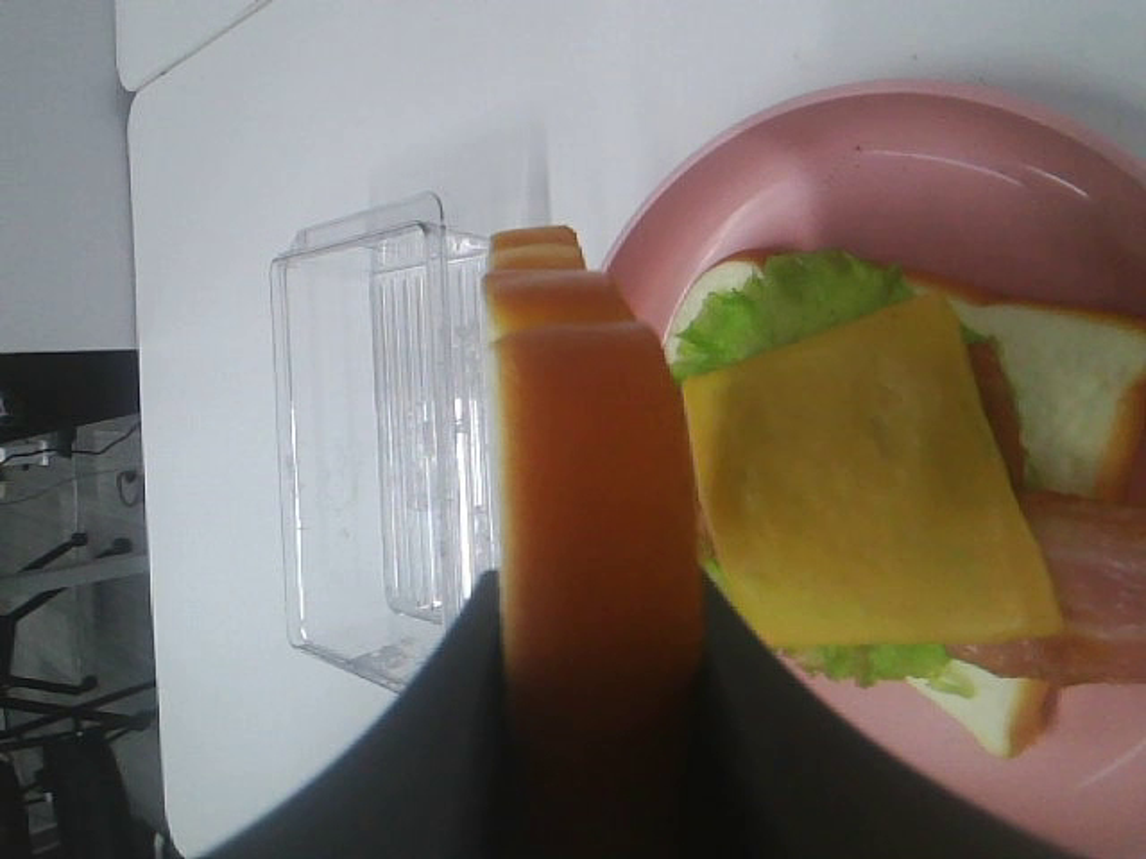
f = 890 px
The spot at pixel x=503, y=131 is 0.0 cm above the tabletop.
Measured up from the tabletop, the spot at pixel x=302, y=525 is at 3.2 cm.
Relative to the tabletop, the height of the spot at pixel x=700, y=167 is 2.8 cm.
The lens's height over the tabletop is 24.4 cm.
